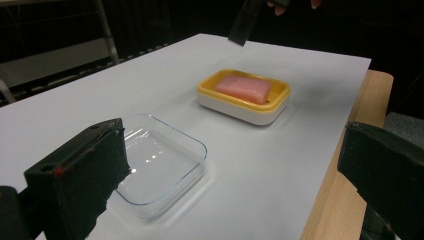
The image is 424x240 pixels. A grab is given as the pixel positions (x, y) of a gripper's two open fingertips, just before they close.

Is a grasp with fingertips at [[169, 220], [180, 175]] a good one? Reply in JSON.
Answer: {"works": false, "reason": "slips"}

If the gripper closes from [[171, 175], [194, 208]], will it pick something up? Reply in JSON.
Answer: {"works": true}

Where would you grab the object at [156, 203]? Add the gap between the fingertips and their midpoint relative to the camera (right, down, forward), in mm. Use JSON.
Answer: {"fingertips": [[169, 184], [184, 207]], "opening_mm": 32, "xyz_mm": [-35, 74, 214]}

